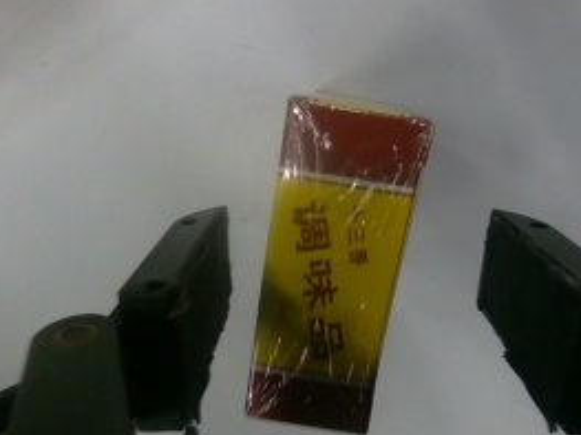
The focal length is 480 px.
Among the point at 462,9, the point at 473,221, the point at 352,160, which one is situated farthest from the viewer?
the point at 473,221

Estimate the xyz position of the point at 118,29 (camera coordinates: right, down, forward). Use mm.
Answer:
(-67, -73, 190)

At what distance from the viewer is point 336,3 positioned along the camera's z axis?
0.596 feet

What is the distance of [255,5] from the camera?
18.4 cm

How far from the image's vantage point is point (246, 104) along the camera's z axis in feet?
0.638

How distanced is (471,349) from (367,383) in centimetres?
15.1

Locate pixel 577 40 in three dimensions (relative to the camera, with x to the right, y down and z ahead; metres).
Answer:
(0.110, -0.068, 0.179)

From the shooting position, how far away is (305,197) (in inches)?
3.16

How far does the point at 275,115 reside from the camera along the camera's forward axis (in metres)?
0.195

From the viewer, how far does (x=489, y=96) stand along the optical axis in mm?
187

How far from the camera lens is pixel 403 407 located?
229mm

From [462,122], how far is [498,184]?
3.0 cm

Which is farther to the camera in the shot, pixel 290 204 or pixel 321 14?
pixel 321 14

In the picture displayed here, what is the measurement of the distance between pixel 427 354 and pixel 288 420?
14.7 cm

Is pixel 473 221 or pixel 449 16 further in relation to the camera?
pixel 473 221

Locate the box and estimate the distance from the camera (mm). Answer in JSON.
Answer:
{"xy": [336, 290], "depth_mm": 84}

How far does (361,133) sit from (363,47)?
12.2 cm

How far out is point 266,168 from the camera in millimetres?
201
